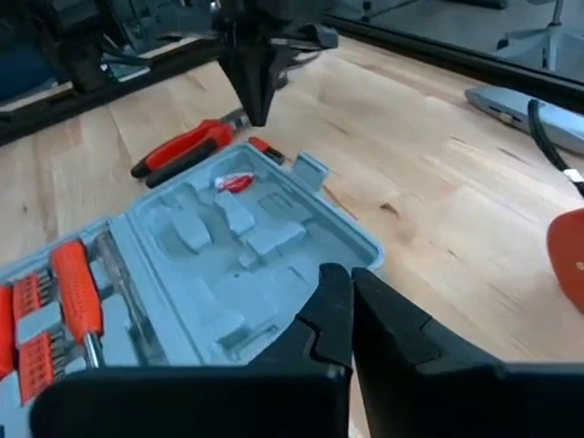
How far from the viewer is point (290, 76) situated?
0.539 meters

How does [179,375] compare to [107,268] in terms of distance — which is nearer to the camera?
[179,375]

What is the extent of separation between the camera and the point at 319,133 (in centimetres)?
41.1

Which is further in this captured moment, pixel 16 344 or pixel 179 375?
pixel 16 344

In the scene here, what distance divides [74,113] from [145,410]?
0.669 m

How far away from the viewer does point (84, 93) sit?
1.998ft

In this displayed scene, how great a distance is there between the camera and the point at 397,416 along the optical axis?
64 mm

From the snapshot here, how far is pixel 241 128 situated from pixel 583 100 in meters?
0.339

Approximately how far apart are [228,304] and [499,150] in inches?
10.07

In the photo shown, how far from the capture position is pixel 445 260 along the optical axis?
25.6cm

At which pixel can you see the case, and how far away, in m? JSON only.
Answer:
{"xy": [206, 268], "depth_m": 0.290}

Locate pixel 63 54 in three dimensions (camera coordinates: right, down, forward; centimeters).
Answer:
(-31.8, -23.1, 56.7)

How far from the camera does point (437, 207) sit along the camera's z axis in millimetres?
294

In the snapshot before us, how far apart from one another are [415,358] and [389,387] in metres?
0.012

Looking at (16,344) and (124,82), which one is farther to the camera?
(124,82)

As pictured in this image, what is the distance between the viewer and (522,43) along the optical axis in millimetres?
1880

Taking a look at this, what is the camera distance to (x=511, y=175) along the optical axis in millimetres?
299

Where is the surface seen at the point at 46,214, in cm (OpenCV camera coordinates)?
(-24.9, -0.4, 41.4)
